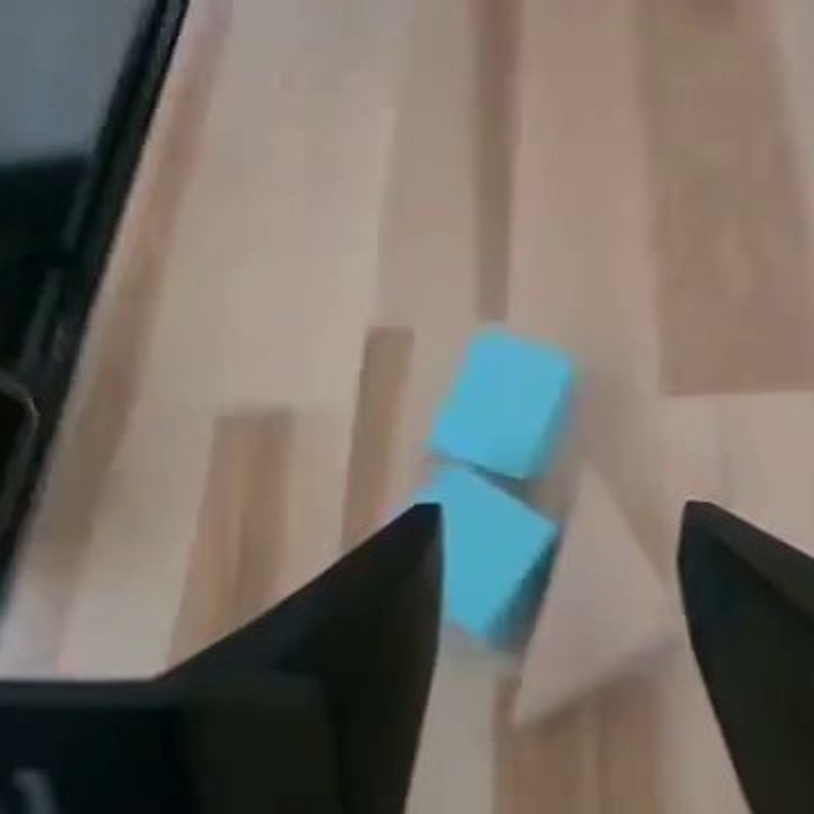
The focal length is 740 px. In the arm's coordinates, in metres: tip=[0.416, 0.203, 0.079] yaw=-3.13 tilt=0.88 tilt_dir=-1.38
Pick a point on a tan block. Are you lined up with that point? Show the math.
Tan block: pixel (582, 593)
Going straight down, the gripper lands at: (603, 629)
Error right in the picture ~ -0.004 m
Error up in the picture ~ 0.008 m
Picture right, in the arm's axes = (cos(yaw), sin(yaw)) = (cos(-3.13), sin(-3.13)) = (-1.000, -0.012)
Picture up, in the arm's axes = (-sin(yaw), cos(yaw)) = (0.012, -1.000)
Move = error right * picture right + error up * picture up = -0.004 * (-1.000, -0.012) + 0.008 * (0.012, -1.000) = (0.004, -0.008) m
New position = tip + move = (0.416, 0.203) + (0.004, -0.008) = (0.420, 0.195) m
Distance to move = sqrt(0.004**2 + (-0.008)**2) = 0.009 m
Lined up (within 0.02 m)? 0.009 < 0.02, so yes
